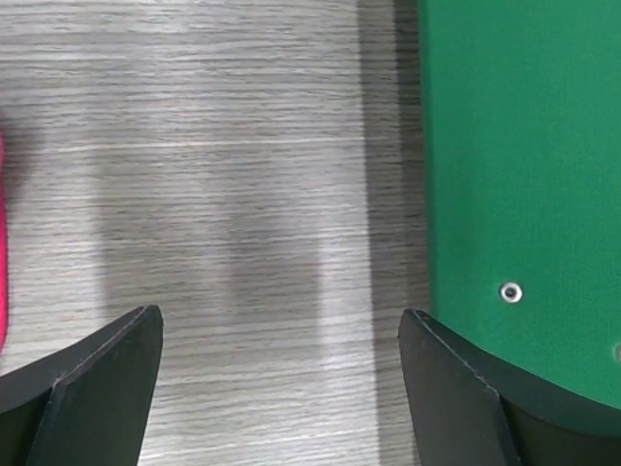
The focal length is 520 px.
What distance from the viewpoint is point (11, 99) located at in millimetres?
180

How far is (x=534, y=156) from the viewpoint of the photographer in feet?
0.503

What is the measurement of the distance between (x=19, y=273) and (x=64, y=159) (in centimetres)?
4.4

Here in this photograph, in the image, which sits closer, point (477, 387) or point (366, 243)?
point (477, 387)

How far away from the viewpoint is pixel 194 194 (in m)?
0.196

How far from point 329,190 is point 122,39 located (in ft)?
0.309

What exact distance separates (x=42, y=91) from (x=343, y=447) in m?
0.180

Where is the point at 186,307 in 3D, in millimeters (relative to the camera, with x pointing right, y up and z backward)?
(-47, -29, -197)

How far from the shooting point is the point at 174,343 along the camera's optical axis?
0.642 ft

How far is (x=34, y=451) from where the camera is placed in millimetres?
74

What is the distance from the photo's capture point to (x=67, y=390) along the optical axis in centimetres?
8.5

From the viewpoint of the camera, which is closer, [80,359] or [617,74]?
[80,359]

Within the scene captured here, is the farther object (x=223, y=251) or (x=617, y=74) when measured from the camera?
(x=223, y=251)

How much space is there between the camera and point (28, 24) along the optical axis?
181mm

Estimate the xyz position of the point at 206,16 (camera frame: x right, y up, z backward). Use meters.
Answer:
(-0.039, 0.080, -0.195)

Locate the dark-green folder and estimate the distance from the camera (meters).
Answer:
(566, 139), 0.148 meters

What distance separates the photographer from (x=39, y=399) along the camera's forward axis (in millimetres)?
78

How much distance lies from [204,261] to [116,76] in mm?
74
